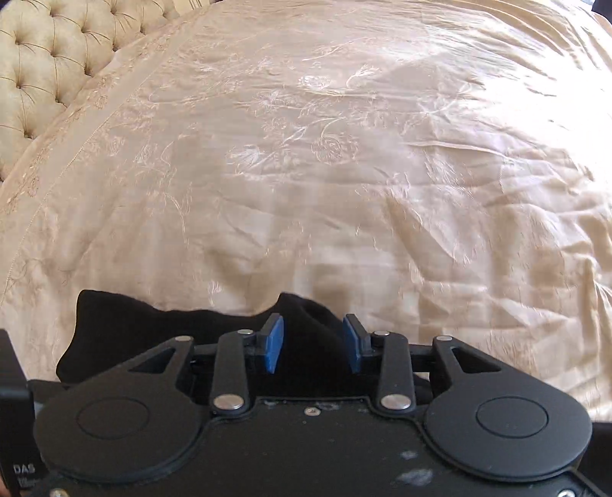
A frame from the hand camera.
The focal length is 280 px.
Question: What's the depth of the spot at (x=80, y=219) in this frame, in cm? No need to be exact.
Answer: ~36 centimeters

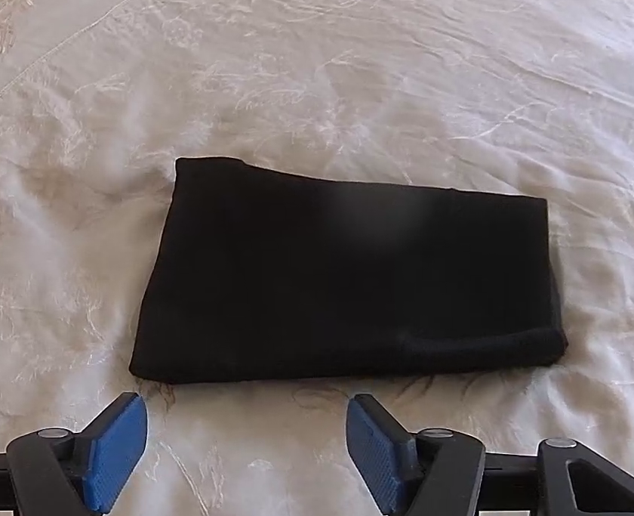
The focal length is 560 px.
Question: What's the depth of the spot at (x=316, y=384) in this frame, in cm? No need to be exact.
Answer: ~37 centimeters

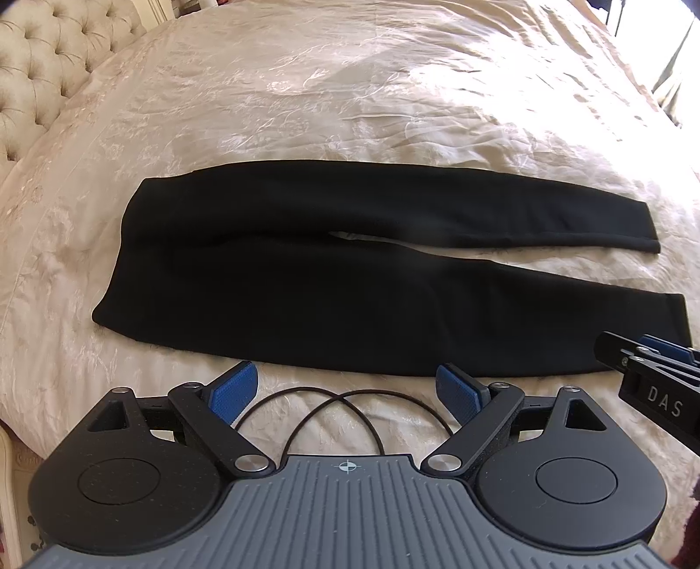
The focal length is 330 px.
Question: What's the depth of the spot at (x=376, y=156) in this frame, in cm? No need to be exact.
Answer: ~44 centimeters

